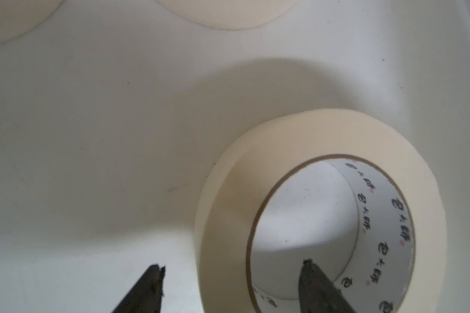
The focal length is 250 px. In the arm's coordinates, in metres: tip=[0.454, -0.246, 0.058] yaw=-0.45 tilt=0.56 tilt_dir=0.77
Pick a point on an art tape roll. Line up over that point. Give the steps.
Art tape roll: pixel (389, 280)
Where the gripper would land: (235, 276)
Error right in the picture ~ 0.079 m
Error up in the picture ~ -0.013 m
Picture right, in the arm's axes = (cos(yaw), sin(yaw)) = (cos(-0.45), sin(-0.45)) = (0.900, -0.435)
Picture up, in the arm's axes = (-sin(yaw), cos(yaw)) = (0.435, 0.900)
Move = error right * picture right + error up * picture up = 0.079 * (0.900, -0.435) + (-0.013) * (0.435, 0.900) = (0.065, -0.046) m
Target = tip + move = (0.454, -0.246) + (0.065, -0.046) = (0.519, -0.292) m
Length of the move = sqrt(0.065**2 + (-0.046)**2) = 0.080 m
Lined up before moving (within 0.02 m)? 0.080 >= 0.02, so no
